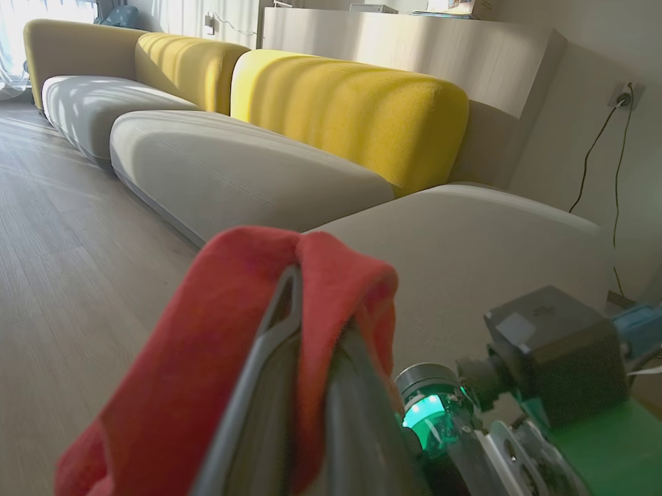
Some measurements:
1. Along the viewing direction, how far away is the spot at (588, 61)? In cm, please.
Approximately 120.7 centimetres
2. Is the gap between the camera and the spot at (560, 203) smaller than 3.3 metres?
Yes
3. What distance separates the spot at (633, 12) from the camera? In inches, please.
Approximately 43.3 inches
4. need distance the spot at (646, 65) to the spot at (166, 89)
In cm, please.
Approximately 233.6 centimetres
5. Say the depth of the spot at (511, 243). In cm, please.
Approximately 77.8 centimetres
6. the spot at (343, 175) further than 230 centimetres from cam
No
